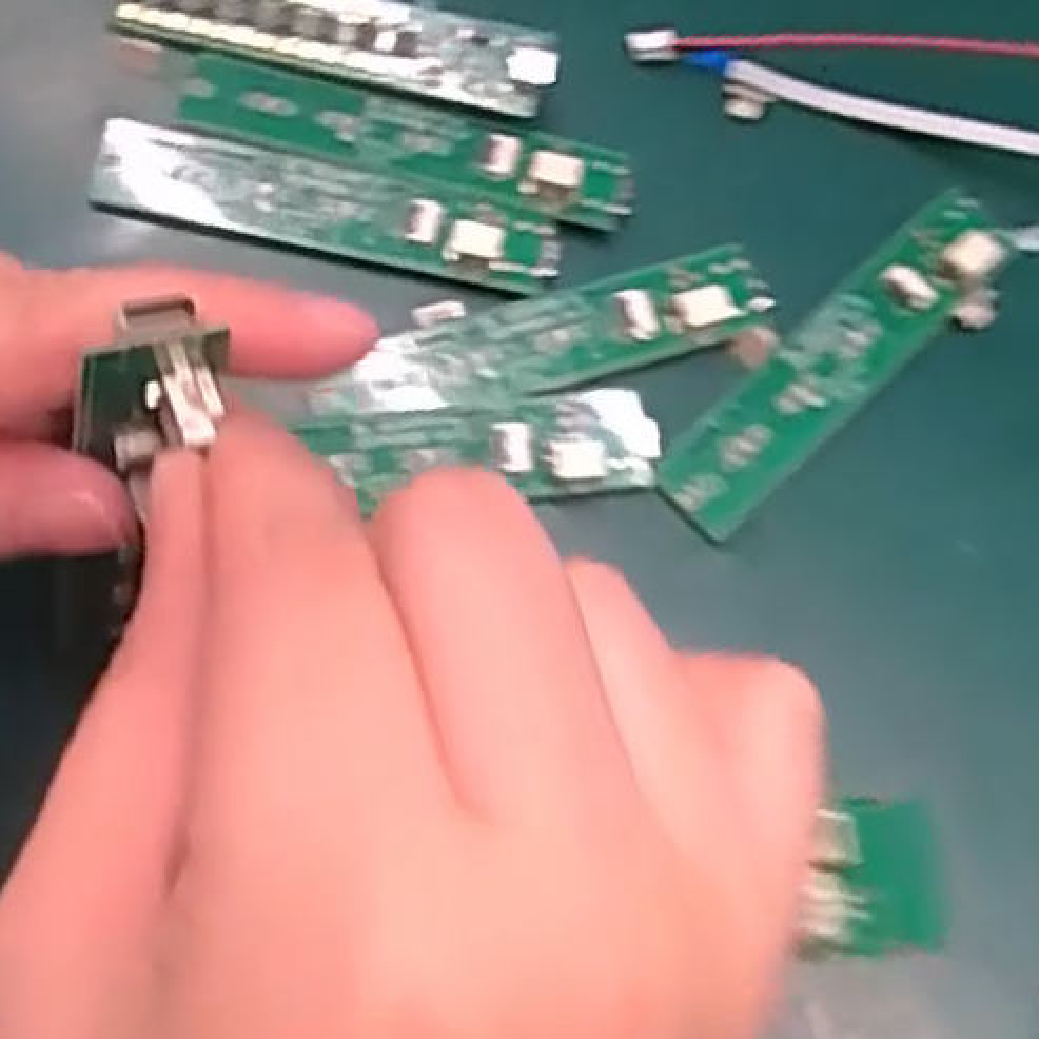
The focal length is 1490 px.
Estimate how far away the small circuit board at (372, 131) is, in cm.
27.6
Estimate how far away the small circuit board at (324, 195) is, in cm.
27.1
